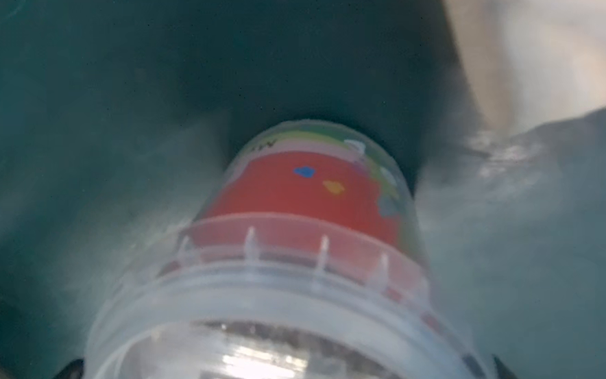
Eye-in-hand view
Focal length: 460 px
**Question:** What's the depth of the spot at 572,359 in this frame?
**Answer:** It's about 15.4 centimetres away.

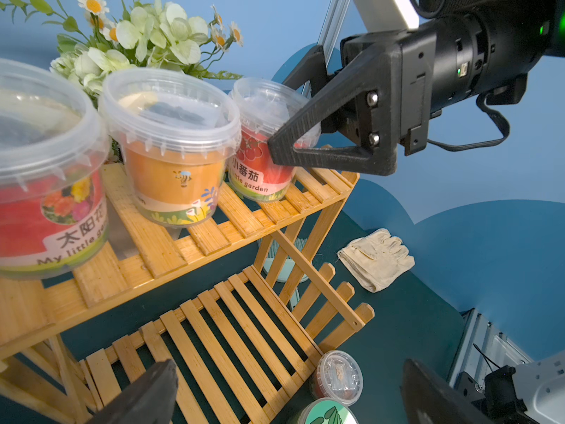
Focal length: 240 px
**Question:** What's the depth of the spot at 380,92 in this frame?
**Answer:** It's about 13.9 centimetres away.

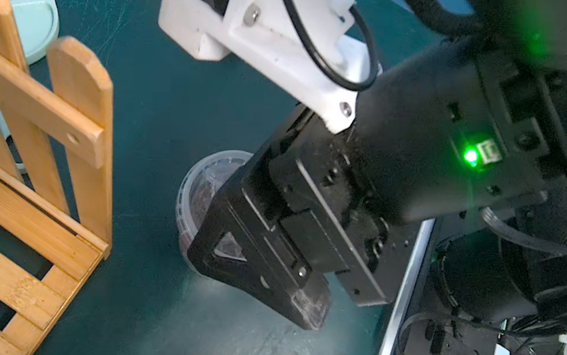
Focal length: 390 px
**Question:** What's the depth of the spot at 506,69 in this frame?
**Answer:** It's about 12.1 centimetres away.

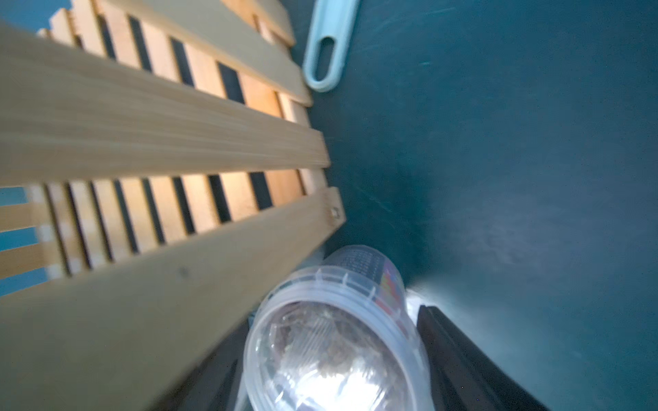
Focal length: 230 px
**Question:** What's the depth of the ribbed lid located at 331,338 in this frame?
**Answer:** It's about 8.2 centimetres away.

